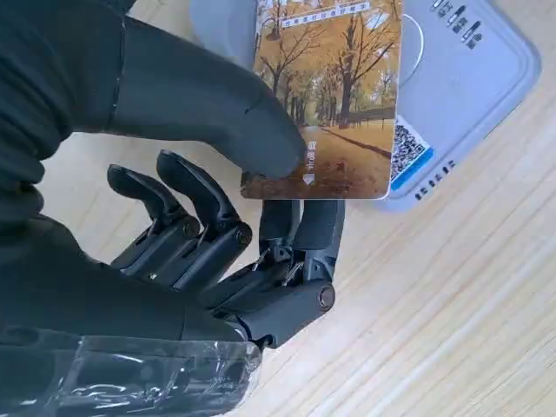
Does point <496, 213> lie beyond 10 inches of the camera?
no
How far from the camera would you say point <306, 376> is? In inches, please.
The depth is 7.9 inches.
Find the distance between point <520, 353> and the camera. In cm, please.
The camera is 18.6 centimetres from point <520, 353>.
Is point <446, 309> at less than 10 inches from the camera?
yes
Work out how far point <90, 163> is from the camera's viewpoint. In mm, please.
Approximately 194 millimetres.
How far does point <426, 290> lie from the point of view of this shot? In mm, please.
185 millimetres from the camera.
